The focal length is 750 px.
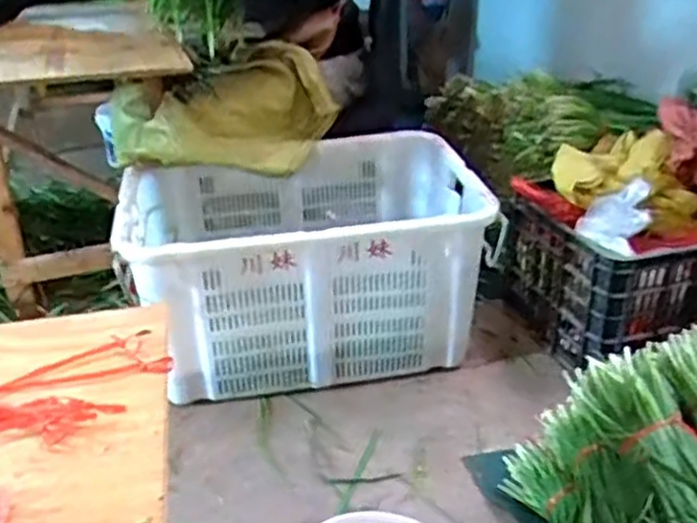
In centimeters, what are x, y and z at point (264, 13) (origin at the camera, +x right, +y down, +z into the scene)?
(-17.3, -51.2, 154.4)

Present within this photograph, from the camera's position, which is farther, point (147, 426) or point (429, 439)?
point (429, 439)

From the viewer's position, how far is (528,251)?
1654 mm

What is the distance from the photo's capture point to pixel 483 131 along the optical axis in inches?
76.71

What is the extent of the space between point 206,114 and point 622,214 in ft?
2.83

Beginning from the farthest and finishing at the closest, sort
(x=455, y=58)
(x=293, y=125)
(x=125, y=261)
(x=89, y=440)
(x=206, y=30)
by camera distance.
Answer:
(x=455, y=58), (x=293, y=125), (x=206, y=30), (x=125, y=261), (x=89, y=440)

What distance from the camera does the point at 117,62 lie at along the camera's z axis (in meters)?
1.32

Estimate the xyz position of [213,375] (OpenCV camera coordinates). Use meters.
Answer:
(-0.256, 0.218, 1.421)

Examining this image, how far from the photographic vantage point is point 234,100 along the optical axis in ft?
5.12

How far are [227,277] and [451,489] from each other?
1.748 feet

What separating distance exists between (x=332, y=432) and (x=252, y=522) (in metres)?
0.26

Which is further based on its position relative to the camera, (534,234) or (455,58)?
(455,58)

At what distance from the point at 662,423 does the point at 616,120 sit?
0.96 meters

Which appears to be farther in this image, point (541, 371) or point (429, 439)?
point (541, 371)

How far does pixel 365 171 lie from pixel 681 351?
0.79m

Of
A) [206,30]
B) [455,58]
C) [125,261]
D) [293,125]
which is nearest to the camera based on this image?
[125,261]

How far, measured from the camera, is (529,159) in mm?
1767

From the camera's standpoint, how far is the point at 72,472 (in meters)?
0.57

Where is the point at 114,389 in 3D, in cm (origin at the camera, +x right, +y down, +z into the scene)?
(-20.5, 11.2, 65.4)

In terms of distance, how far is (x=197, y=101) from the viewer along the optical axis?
1543 millimetres

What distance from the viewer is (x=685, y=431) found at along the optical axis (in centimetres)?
101.6

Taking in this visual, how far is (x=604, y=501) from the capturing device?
1.06 meters

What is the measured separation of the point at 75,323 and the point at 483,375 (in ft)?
3.33
